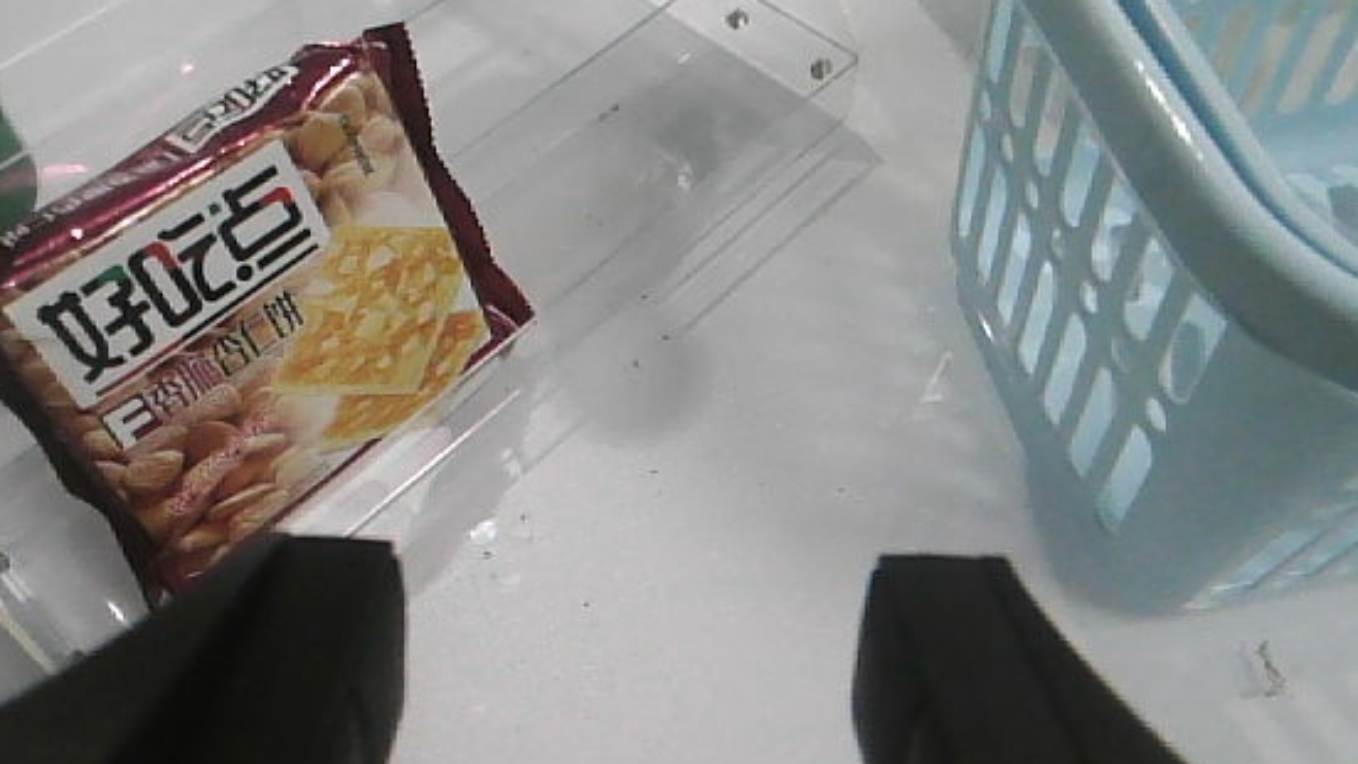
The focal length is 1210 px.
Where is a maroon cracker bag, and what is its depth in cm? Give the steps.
Position in the image: (220, 319)
Edge pixels: (42, 444), (446, 175)
Size in the image = √((446 − 42)² + (444 − 175)²) = 485 px
Actual size ≈ 13.4 cm
Depth = focal length × actual size / size in the image = 1210 × 13.4 / 485 = 33.4 cm
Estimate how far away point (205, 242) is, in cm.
31.4
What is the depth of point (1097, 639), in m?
0.366
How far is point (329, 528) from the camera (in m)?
0.387
